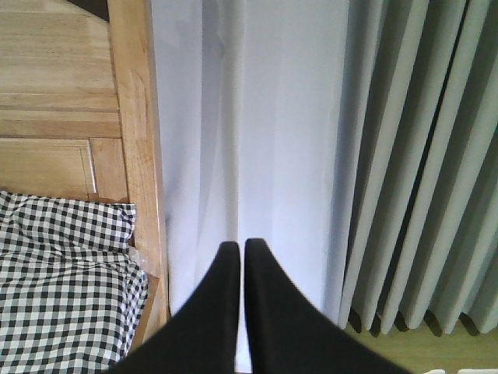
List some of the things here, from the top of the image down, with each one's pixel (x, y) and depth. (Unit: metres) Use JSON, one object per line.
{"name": "wooden bed frame", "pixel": [78, 111], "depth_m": 0.738}
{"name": "white sheer curtain", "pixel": [356, 139], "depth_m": 0.951}
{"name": "black white checkered bedding", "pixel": [72, 297], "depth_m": 0.641}

